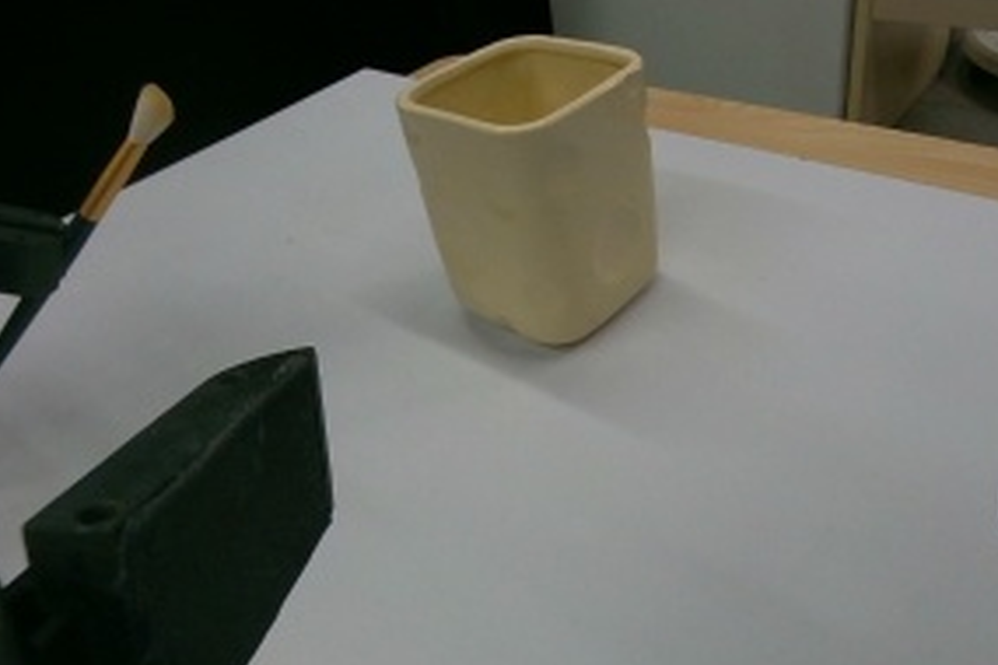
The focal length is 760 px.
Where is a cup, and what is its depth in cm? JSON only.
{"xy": [569, 124], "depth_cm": 27.6}
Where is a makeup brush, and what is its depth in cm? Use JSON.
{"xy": [152, 117], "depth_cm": 26.5}
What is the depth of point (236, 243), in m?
0.451
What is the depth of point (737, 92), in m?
1.569
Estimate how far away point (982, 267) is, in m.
0.350
